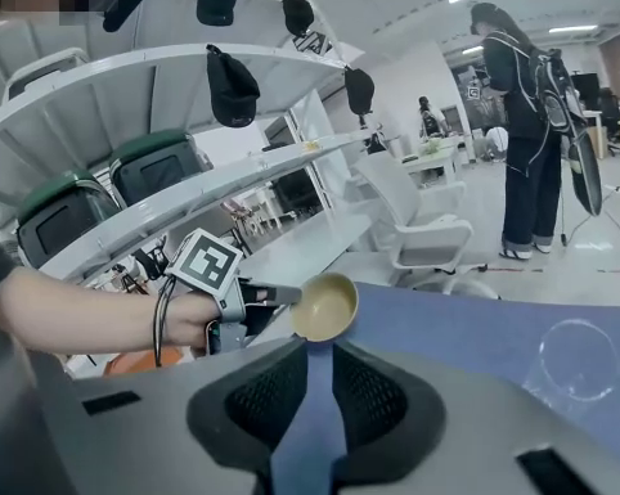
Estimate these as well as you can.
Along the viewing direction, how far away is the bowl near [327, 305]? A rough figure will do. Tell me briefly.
The range from the camera to the bowl near [327, 305] is 338 mm.
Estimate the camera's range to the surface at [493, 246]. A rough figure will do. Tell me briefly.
Along the camera's viewing axis, the surface at [493, 246] is 606 mm out.
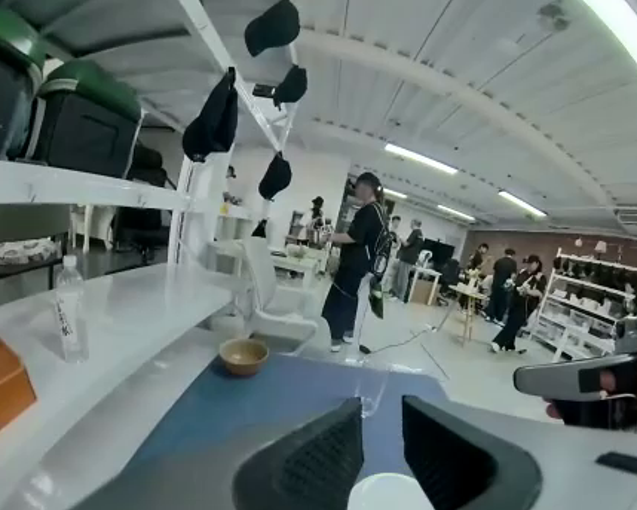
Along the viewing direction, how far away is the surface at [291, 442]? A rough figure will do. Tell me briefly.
The range from the camera to the surface at [291, 442] is 60 mm.
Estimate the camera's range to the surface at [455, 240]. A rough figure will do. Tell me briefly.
Along the camera's viewing axis, the surface at [455, 240] is 4583 mm out.
